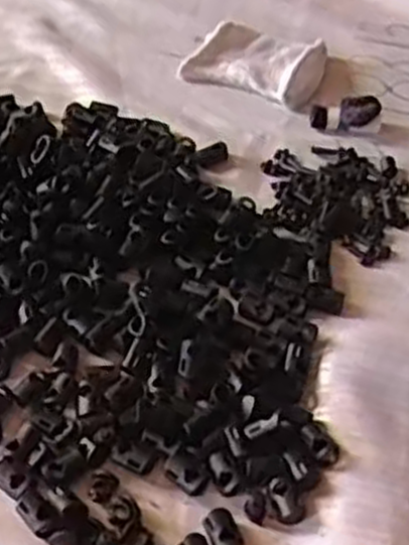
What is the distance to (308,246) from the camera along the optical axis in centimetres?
46.5

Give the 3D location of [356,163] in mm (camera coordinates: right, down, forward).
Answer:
(98, -70, 523)

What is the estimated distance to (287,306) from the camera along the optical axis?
43.2 cm

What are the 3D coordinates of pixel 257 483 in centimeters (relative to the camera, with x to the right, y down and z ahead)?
(2.5, 9.8, 36.8)

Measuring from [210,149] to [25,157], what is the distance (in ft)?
0.39

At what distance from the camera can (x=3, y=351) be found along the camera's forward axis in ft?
1.33

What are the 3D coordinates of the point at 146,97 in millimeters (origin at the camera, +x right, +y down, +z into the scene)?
(-41, -123, 570)

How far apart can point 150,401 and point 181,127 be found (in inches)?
8.77

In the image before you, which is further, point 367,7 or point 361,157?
point 367,7

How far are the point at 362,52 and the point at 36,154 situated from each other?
26.9 centimetres

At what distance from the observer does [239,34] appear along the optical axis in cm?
60.9

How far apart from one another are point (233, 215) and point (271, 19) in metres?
0.25

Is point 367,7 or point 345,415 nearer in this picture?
point 345,415

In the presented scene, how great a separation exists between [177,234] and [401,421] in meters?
0.16

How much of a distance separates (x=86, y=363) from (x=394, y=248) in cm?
19.3

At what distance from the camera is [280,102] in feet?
1.86

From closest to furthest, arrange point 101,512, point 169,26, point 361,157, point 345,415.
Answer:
point 101,512
point 345,415
point 361,157
point 169,26

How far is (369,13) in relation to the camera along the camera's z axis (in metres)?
0.64

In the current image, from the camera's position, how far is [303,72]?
1.887ft

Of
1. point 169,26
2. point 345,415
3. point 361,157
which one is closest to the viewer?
point 345,415

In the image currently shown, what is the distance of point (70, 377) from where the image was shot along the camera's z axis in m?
0.40

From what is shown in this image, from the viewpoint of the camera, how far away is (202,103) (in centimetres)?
57.1
